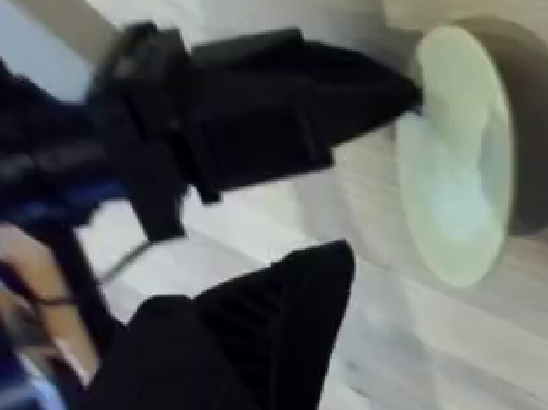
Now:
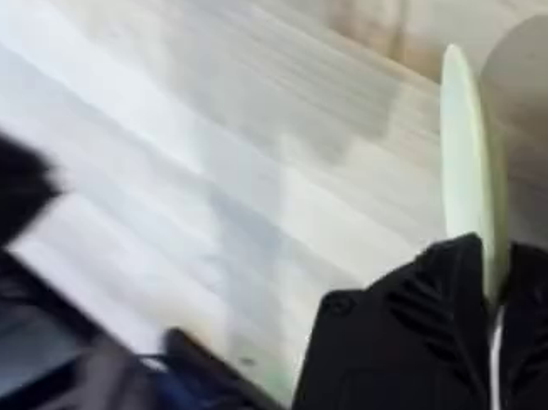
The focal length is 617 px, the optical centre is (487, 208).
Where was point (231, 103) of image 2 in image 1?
[337, 226]
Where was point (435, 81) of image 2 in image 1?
[490, 171]
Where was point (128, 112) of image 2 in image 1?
[265, 250]
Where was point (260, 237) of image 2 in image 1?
[388, 338]
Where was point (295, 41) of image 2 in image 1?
[371, 162]
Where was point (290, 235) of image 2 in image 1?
[411, 332]
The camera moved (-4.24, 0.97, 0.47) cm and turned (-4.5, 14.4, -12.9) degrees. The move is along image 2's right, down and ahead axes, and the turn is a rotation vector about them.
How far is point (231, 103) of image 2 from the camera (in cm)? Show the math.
Match in image 1: (337, 226)
Lens distortion: small
Corrected for the turn = (337, 226) rotated by (4.5, -14.4, 12.9) degrees = (164, 121)
Disparity in x = 164 - 231 = -67 px
Pixels from centre = 164 - 487 = -323 px
Depth = (focal length · move right - pixels from centre · move ahead) / disparity = (617 · (-4.24) - (-323) · 0.47) / (-67) = (-2616.08 - (-151.81)) / (-67) = -2464.27 / (-67) = 36.8 cm
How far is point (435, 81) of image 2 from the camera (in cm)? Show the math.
Match in image 1: (490, 171)
Lens distortion: small
Corrected for the turn = (490, 171) rotated by (4.5, -14.4, 12.9) degrees = (347, 104)
Disparity in x = 347 - 435 = -88 px
Pixels from centre = 347 - 487 = -140 px
Depth = (focal length · move right - pixels from centre · move ahead) / disparity = (617 · (-4.24) - (-140) · 0.47) / (-88) = (-2616.08 - (-65.8)) / (-88) = -2550.28 / (-88) = 29.0 cm
